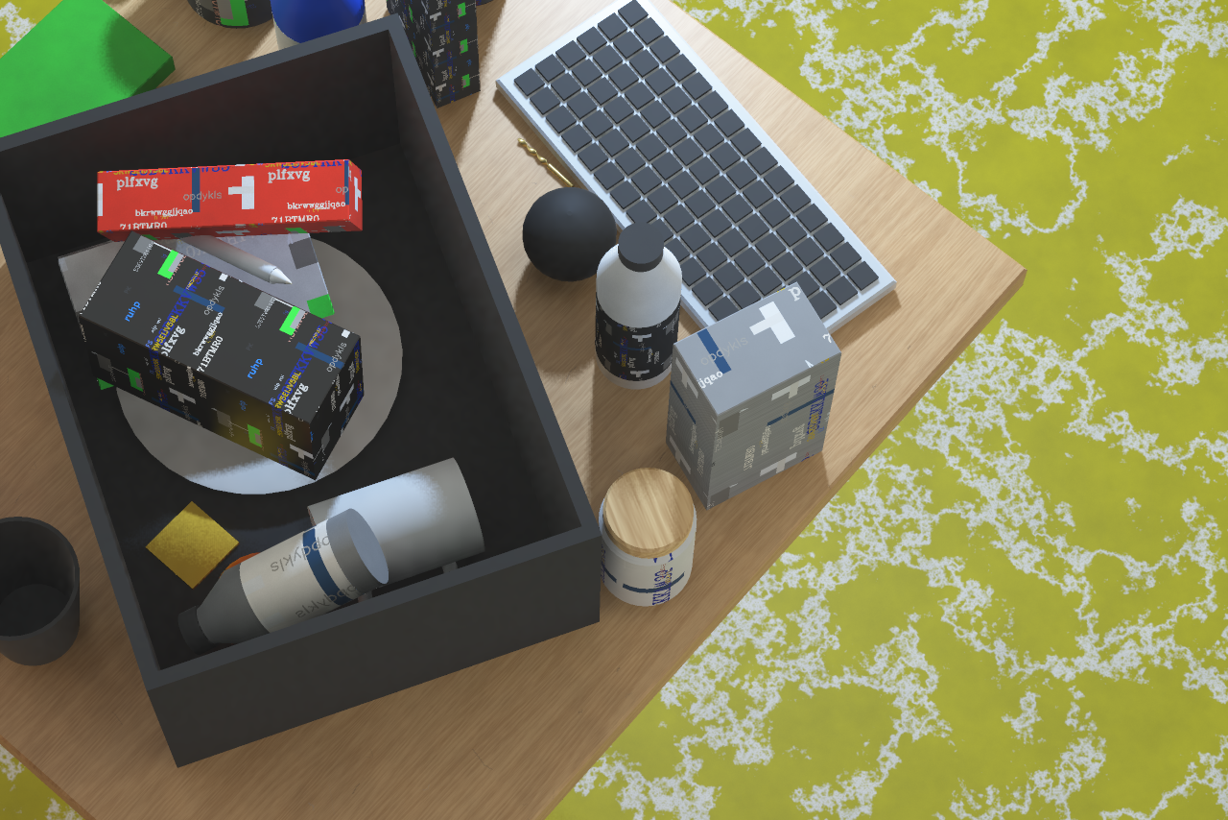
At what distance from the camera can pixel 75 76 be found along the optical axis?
230.4 centimetres

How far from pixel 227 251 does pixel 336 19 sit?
19.7 centimetres

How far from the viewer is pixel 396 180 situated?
2.295 m

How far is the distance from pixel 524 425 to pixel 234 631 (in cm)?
24.2

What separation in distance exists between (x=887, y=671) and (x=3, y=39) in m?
1.103

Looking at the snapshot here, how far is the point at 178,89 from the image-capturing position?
6.995 ft

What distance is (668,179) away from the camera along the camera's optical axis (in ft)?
7.499

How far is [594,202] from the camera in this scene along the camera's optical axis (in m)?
2.228

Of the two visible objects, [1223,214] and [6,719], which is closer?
[6,719]

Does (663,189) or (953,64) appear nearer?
(663,189)

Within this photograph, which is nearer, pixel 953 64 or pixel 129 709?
pixel 129 709

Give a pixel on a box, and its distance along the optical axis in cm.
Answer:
[223,354], 203.9 cm

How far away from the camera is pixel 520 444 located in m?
2.193

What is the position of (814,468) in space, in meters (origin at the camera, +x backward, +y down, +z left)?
(-2.217, 0.040, -0.139)

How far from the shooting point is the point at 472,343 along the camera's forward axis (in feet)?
7.371

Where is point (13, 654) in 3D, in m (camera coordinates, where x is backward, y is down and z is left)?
(-2.114, 0.162, 0.398)

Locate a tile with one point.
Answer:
(192, 545)

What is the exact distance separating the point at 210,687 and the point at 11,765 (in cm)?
100.1

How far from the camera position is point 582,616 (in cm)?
214.9
